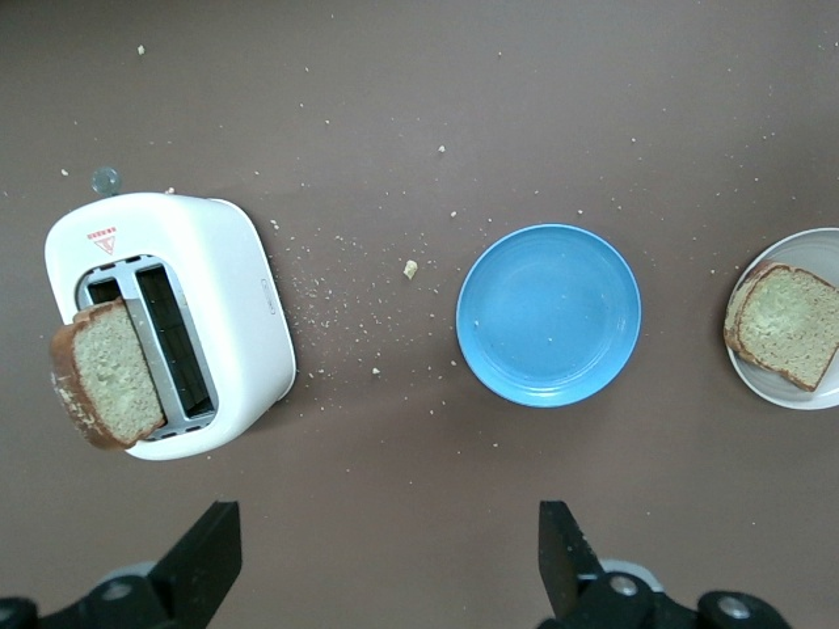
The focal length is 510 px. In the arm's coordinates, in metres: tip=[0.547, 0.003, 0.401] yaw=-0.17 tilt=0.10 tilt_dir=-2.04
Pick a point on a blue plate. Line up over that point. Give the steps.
Blue plate: pixel (548, 315)
Spot straight below the gripper: (425, 309)
Gap right in the picture ≈ 0.135 m
Gap up in the picture ≈ -0.008 m
Picture right, in the arm's axes = (cos(yaw), sin(yaw)) = (cos(-0.17), sin(-0.17)) = (0.986, -0.169)
Picture up, in the arm's axes = (-sin(yaw), cos(yaw)) = (0.169, 0.986)
Move = gap right × picture right + gap up × picture up = 0.135 × (0.986, -0.169) + (-0.008) × (0.169, 0.986) = (0.132, -0.031) m
New position = tip + move = (0.547, 0.003) + (0.132, -0.031) = (0.679, -0.028) m
Length of the move = √(0.132² + (-0.031)²) = 0.136 m
Lined up to begin with (within 0.02 m)? 0.136 ≥ 0.02, so no
